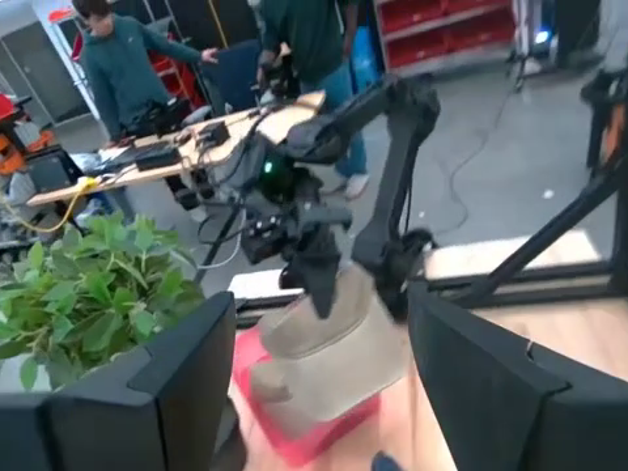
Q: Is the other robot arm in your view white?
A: No, the other robot arm is black.
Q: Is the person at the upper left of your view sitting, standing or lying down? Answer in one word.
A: Standing
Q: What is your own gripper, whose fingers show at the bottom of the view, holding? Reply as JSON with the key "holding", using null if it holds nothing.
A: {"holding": null}
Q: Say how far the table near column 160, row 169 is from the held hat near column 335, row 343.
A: approximately 2.10 metres
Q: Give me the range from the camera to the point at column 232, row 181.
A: approximately 0.53 metres
